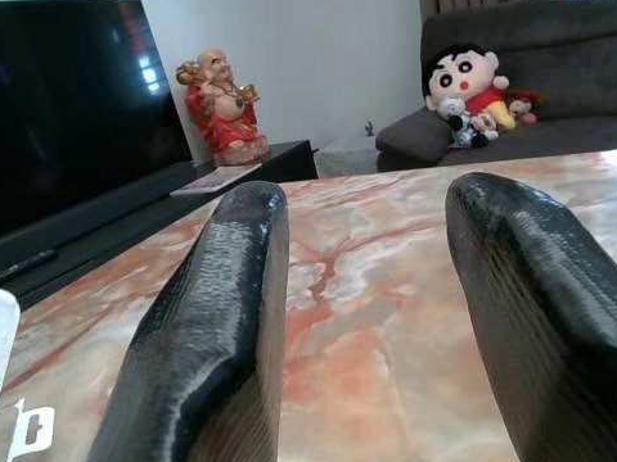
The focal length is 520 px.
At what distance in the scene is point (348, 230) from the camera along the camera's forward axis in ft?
1.737

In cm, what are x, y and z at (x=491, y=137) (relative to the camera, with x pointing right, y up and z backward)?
(58.6, 29.7, -165.2)

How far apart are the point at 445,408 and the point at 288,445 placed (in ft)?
0.265

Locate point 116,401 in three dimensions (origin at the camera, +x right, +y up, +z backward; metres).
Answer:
(-0.025, -0.023, -0.069)

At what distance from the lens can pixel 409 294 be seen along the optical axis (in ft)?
1.216

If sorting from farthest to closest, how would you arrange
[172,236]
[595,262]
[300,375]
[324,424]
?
[172,236] → [300,375] → [324,424] → [595,262]

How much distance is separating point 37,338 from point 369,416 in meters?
0.368

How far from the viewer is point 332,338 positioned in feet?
1.129

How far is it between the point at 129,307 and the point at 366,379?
0.288 metres

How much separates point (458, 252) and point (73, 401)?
0.341m

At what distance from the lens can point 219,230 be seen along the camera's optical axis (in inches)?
2.89

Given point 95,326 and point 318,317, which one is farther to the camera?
point 95,326

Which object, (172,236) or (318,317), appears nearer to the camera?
(318,317)

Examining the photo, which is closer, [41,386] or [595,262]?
[595,262]

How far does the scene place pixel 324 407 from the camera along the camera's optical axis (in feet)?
0.914

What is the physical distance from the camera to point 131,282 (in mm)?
560

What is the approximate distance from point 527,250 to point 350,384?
24.2 cm

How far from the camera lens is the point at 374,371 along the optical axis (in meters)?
0.297

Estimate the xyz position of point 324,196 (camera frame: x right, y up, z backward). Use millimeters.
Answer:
(21, 43, -671)

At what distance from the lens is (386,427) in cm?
25.2

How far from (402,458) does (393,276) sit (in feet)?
0.620

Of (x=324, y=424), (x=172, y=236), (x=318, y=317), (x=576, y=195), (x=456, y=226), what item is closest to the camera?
(x=456, y=226)

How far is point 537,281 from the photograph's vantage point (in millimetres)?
62
